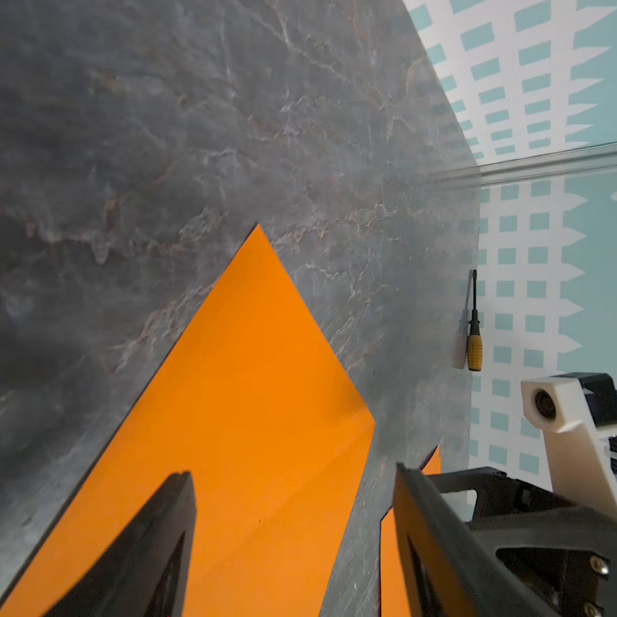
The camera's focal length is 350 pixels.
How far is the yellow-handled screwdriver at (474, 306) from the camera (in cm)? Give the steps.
Actual size ≈ 16.3 cm
Edge pixels: (474, 269), (474, 371)
Apparent size = 371 - 269 = 102 px
Distance from the camera = focal length · actual size / apparent size = 350 · 16.3 / 102 = 55.9 cm
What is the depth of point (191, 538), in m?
0.09
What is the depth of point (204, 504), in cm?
13.9
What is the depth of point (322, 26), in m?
0.20
